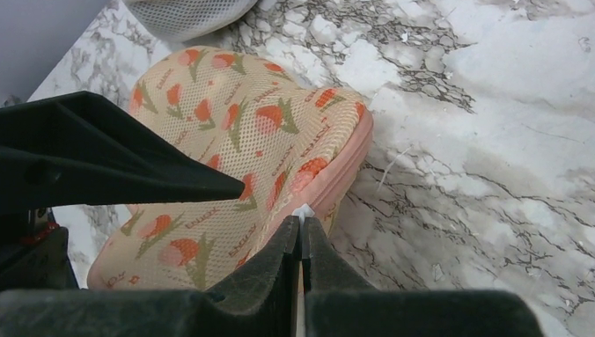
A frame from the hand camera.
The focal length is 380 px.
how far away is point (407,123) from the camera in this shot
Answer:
28.8 centimeters, roughly.
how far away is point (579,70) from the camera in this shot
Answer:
24.0 centimeters, roughly.
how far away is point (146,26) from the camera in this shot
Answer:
39.8 centimeters, roughly.
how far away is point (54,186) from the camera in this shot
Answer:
13.5 centimeters, roughly.
